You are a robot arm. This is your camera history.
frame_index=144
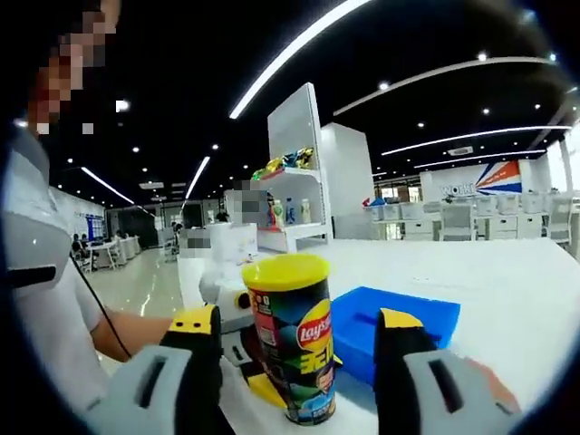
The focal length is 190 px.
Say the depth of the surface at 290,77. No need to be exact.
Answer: 7 feet.
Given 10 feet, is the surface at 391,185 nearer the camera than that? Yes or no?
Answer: No.
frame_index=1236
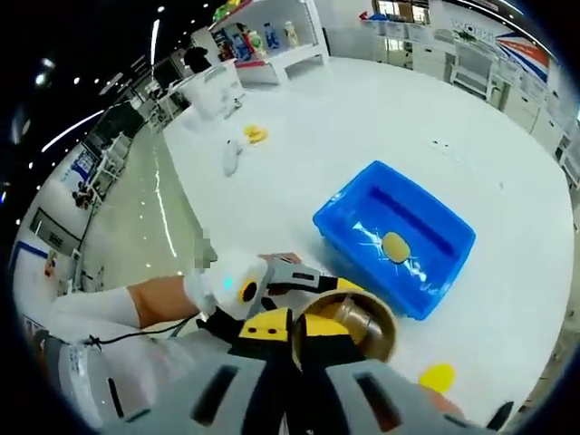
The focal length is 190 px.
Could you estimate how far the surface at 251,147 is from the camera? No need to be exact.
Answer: 2 feet.
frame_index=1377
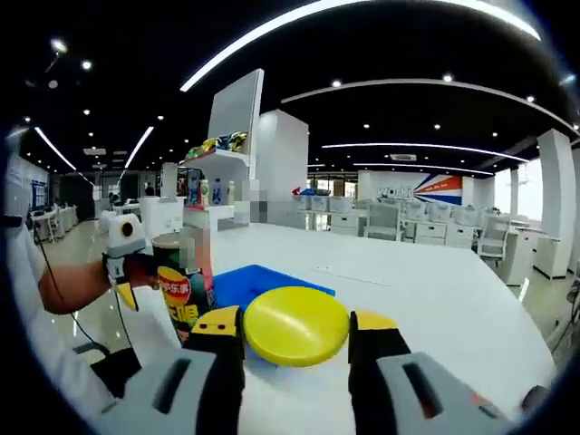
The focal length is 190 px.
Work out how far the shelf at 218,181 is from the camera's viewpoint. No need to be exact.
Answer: 5 feet.
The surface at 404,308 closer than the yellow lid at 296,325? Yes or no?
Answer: No.
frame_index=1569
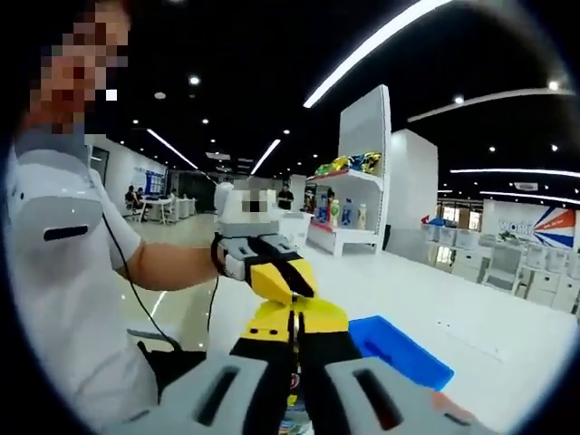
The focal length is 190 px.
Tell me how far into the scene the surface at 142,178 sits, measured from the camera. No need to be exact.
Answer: 17 feet.
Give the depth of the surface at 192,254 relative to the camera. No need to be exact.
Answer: 1 foot.
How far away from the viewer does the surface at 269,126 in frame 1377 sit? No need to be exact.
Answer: 10 feet.
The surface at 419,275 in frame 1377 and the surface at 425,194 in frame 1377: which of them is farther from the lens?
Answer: The surface at 425,194 in frame 1377.
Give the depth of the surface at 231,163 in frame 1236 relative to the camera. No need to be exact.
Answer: 2 feet.
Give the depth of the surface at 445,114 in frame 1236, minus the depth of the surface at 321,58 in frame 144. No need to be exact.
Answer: -5 feet.
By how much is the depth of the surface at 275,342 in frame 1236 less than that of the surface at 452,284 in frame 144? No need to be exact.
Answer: 1 foot.
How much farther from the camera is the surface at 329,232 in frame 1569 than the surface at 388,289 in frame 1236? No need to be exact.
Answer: 3 feet.
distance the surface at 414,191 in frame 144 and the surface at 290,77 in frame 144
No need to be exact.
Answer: 17 feet.
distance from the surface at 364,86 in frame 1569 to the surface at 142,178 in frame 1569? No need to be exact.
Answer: 24 feet.
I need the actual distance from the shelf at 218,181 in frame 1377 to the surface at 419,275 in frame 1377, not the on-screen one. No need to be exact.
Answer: 5 feet.
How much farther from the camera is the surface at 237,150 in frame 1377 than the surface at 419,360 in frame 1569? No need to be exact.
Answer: 4 feet.
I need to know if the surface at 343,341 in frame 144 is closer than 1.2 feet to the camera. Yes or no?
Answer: Yes.
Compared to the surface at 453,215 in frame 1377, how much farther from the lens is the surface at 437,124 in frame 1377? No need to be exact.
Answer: 4 feet.
